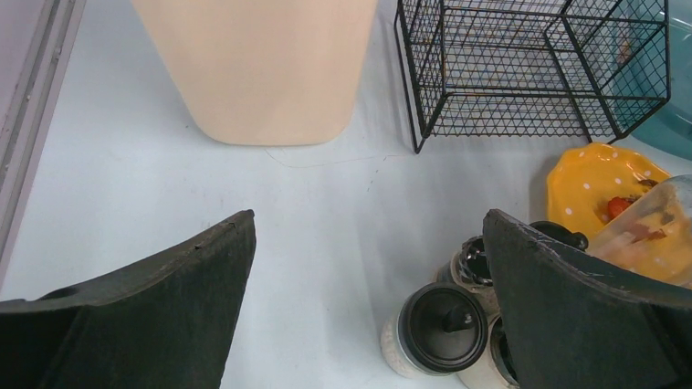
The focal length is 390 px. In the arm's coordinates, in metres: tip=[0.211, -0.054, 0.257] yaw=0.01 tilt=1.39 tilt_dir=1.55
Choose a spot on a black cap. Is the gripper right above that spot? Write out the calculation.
Black cap: pixel (443, 324)
Going straight down, the gripper lands at: (338, 323)
Gap right in the image ≈ 0.069 m
Gap up in the image ≈ -0.016 m
Image right, in the arm's axes = (cos(yaw), sin(yaw)) = (cos(0.01), sin(0.01)) = (1.000, 0.010)
Image up, in the arm's axes = (-sin(yaw), cos(yaw)) = (-0.010, 1.000)
Move = gap right × image right + gap up × image up = 0.069 × (1.000, 0.010) + (-0.016) × (-0.010, 1.000) = (0.069, -0.015) m
Target = tip + move = (0.211, -0.054) + (0.069, -0.015) = (0.280, -0.069) m
Distance to move = √(0.069² + (-0.015)²) = 0.071 m
Lined up (within 0.02 m)? 0.071 ≥ 0.02, so no
